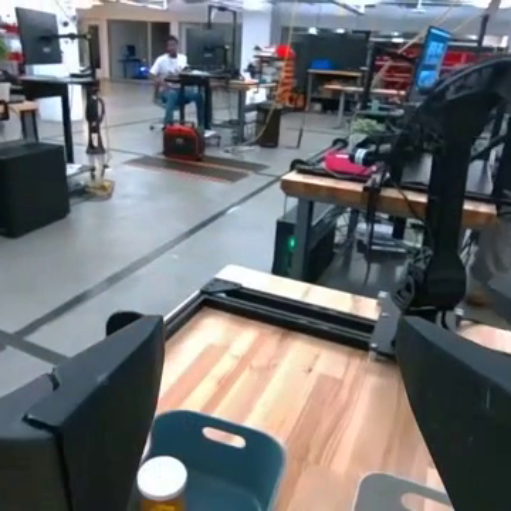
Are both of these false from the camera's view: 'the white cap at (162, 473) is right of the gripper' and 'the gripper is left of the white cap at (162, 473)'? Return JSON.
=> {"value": "yes"}
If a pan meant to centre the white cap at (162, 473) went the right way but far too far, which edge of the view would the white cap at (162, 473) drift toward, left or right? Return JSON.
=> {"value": "right"}
